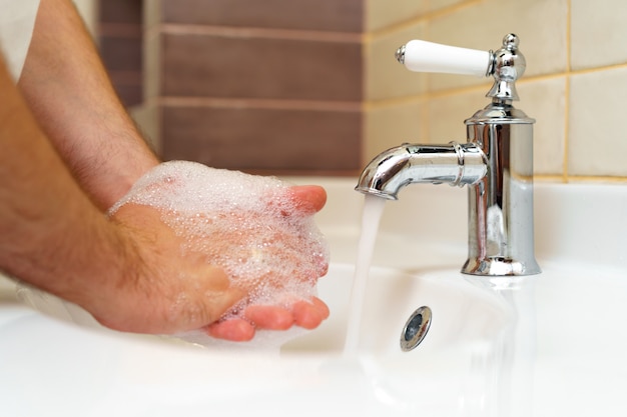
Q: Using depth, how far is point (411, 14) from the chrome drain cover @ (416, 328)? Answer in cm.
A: The estimated distance from the chrome drain cover @ (416, 328) to point (411, 14) is 39.7cm.
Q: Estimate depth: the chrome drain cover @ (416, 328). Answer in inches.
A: The chrome drain cover @ (416, 328) is at a depth of 30.4in.
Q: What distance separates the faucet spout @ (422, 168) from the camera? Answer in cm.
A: In this image, the depth of the faucet spout @ (422, 168) is roughly 74.4cm.
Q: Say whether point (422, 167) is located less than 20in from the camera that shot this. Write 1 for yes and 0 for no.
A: 0
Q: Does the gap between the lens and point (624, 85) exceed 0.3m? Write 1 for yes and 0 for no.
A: 1
